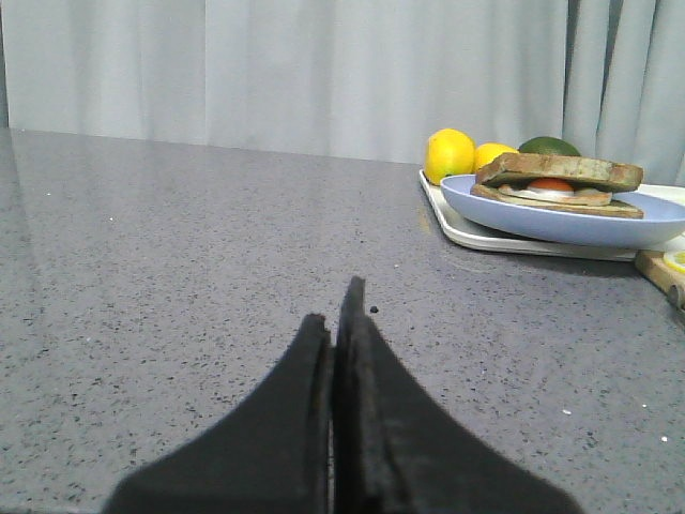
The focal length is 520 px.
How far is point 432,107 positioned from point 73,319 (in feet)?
1.904

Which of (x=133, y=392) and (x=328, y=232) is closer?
(x=133, y=392)

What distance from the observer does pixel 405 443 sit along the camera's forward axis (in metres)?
0.069

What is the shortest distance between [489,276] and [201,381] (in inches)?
9.43

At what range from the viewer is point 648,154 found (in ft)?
2.542

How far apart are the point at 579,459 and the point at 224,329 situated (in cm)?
19.4

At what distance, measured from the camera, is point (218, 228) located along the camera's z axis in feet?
1.522

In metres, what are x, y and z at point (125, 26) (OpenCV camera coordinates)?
(-0.295, -0.281, 0.718)

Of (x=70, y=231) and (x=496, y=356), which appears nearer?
(x=496, y=356)

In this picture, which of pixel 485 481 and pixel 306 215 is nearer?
pixel 485 481

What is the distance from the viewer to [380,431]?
7.3cm

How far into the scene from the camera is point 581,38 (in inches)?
28.10

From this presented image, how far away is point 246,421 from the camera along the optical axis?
74 mm

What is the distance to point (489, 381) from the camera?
0.279 m

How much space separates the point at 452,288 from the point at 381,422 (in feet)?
1.043

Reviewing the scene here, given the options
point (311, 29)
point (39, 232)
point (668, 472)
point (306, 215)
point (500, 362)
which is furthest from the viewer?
point (311, 29)

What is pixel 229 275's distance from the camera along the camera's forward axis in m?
0.377

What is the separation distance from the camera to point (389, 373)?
9.1 cm

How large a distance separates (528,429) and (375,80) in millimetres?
585

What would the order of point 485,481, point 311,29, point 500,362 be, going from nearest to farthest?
point 485,481
point 500,362
point 311,29

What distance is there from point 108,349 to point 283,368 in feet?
0.727

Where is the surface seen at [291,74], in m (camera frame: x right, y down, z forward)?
(-0.073, -0.223, 0.740)

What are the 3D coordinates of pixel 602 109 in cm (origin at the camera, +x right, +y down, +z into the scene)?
(37.0, -17.7, 75.8)
